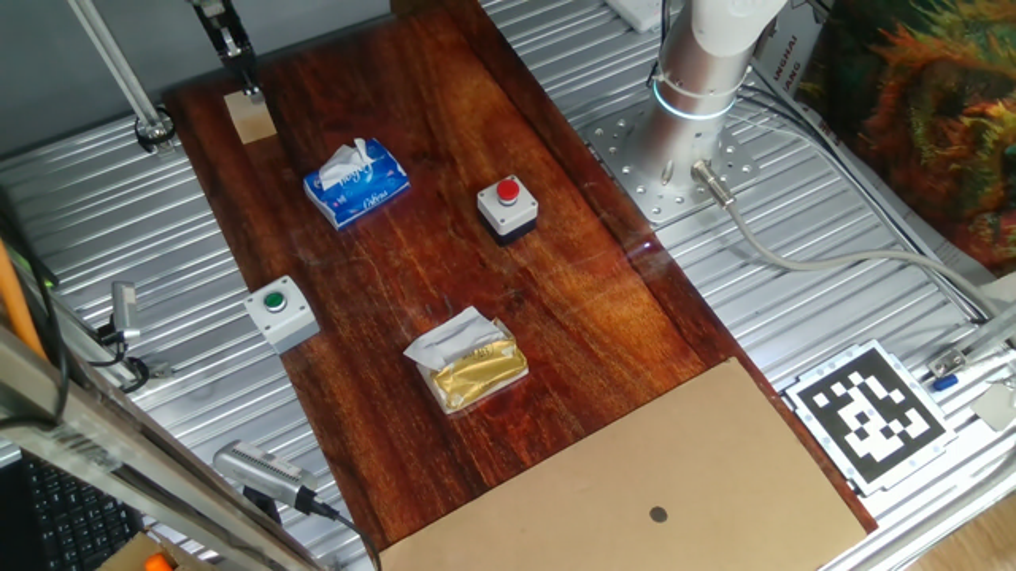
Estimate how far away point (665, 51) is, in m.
1.03
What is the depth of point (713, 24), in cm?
92.3
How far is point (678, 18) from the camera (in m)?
0.99
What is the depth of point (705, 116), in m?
1.08
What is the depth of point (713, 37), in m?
0.94
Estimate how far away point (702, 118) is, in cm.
108.1
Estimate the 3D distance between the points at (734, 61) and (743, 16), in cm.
8.3
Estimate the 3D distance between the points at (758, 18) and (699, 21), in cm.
7.1
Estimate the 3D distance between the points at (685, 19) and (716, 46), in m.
0.06
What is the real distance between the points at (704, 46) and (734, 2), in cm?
8.1
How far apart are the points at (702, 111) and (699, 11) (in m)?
0.18
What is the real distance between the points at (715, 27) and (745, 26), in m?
0.04
